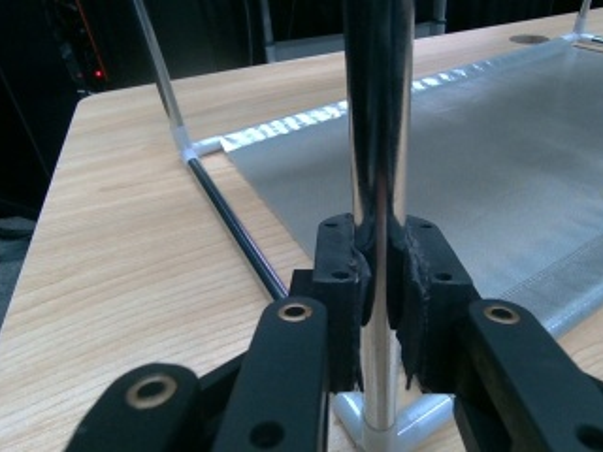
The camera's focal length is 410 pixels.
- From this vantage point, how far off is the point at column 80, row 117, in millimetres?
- approx. 436 mm
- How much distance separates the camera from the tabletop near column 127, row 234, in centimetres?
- approx. 26.1 cm
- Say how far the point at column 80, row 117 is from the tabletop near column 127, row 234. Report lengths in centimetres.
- approx. 24.1 cm
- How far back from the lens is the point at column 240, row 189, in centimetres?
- approx. 28.8 cm
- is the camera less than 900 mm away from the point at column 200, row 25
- no
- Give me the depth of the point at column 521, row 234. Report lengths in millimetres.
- approx. 217 mm
